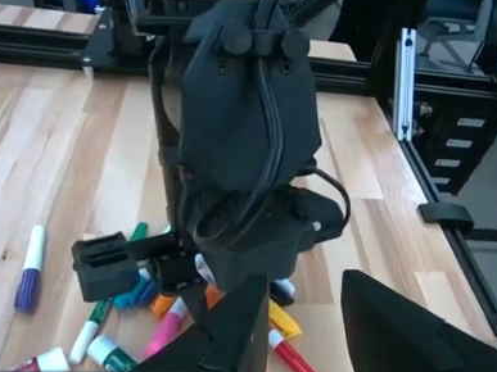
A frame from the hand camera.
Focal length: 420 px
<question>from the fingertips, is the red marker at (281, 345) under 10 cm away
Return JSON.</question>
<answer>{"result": false}</answer>
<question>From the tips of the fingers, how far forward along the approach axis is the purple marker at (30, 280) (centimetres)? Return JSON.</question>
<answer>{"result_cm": 19.0}</answer>
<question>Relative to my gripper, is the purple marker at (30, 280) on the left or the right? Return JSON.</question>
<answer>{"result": "left"}</answer>
